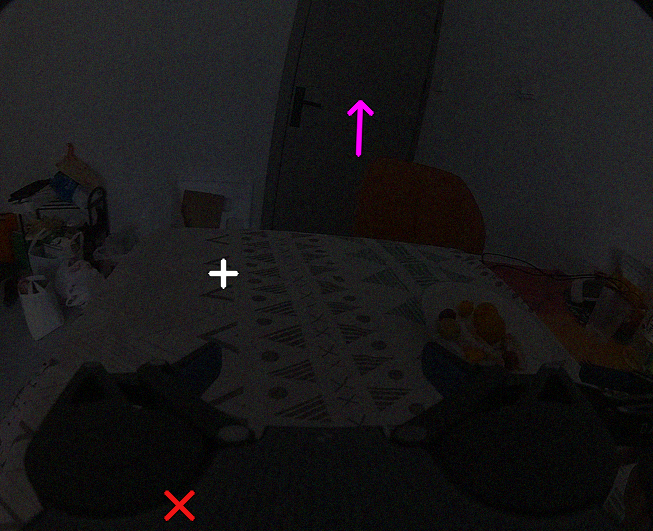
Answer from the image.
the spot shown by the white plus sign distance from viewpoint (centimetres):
41.3
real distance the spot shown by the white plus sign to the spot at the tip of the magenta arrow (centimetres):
154.6
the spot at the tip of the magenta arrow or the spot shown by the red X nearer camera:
spot shown by the red X
